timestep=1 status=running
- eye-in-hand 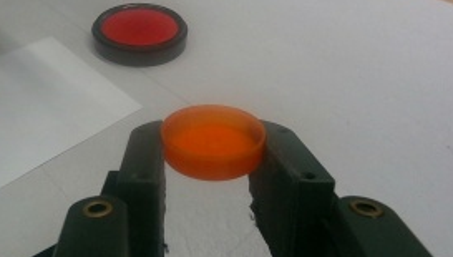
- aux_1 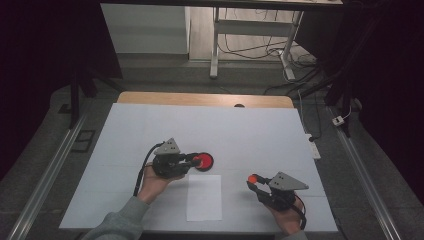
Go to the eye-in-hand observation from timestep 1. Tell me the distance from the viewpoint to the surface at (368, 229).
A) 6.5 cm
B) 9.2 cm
A
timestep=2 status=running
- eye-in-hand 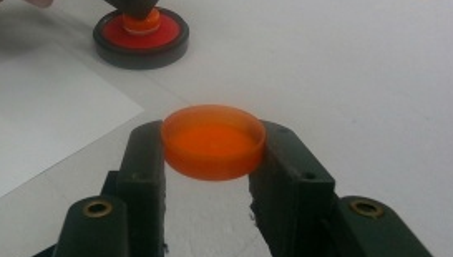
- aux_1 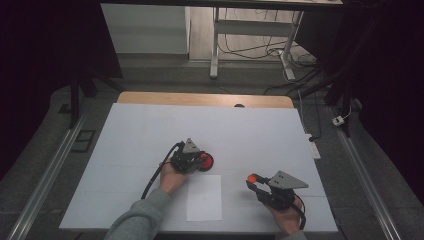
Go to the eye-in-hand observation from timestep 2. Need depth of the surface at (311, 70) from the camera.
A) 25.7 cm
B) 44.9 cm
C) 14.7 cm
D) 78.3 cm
A
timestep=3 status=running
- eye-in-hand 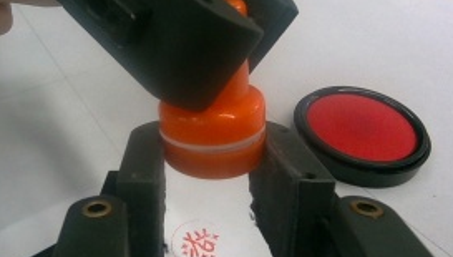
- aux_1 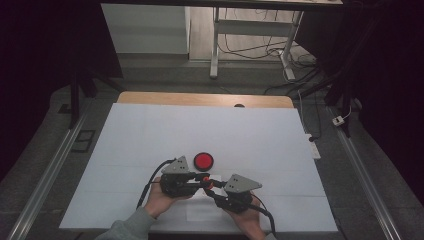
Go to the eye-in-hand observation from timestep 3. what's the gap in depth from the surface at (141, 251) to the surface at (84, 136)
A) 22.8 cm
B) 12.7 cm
B
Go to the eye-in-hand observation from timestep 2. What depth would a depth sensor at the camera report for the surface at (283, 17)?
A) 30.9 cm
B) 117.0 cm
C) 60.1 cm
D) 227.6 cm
A
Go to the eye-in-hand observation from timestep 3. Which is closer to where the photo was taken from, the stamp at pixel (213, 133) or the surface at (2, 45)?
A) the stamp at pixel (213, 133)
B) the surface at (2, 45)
A
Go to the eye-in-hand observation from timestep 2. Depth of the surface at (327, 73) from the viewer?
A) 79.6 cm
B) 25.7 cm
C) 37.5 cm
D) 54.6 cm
B
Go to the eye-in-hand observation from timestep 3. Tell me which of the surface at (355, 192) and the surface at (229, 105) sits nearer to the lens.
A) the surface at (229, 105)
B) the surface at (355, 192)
A
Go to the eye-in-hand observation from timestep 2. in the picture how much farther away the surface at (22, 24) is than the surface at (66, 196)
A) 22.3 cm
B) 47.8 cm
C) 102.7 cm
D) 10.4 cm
D
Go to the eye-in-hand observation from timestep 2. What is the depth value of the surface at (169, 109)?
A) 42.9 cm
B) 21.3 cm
B
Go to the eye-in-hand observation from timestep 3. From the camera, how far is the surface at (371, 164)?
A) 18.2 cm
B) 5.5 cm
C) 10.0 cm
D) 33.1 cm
A
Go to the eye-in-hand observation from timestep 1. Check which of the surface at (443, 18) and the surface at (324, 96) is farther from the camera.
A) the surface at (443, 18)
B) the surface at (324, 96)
A
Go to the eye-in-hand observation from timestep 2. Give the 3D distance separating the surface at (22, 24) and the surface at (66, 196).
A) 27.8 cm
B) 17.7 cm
B
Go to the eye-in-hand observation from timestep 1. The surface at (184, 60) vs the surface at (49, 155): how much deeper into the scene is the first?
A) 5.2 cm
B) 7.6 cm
B
